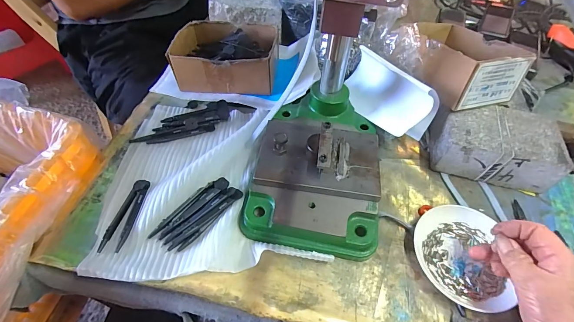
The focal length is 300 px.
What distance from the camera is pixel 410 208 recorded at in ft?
1.304

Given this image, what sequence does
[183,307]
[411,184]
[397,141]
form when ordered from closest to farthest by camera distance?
[183,307]
[411,184]
[397,141]

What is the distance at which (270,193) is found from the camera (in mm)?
361

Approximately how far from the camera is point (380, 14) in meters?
0.457

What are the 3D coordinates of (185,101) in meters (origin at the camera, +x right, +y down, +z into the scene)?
(-0.166, -0.098, 0.495)

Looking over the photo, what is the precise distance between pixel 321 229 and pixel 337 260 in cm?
4.7

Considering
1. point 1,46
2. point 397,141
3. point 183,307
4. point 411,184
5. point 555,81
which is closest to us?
point 183,307

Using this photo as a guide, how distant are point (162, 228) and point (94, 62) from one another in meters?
0.551

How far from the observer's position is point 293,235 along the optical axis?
0.348 metres

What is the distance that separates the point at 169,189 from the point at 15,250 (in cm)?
16.7

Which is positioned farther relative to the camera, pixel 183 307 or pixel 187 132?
pixel 187 132

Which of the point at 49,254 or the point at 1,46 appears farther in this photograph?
the point at 1,46

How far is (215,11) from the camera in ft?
1.830

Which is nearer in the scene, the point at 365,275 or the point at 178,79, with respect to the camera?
the point at 365,275

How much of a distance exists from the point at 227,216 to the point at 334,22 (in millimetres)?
242

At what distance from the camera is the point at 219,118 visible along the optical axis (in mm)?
462

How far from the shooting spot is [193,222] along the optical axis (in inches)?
13.98

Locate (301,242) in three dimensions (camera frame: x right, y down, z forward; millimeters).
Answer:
(16, 93, 352)

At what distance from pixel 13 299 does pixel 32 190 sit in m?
0.116

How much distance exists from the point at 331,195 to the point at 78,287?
0.301m

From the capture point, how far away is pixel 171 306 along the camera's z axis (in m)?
0.333

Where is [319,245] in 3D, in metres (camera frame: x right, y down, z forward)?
(0.037, 0.097, 0.351)

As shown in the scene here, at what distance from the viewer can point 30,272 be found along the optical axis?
1.104 ft
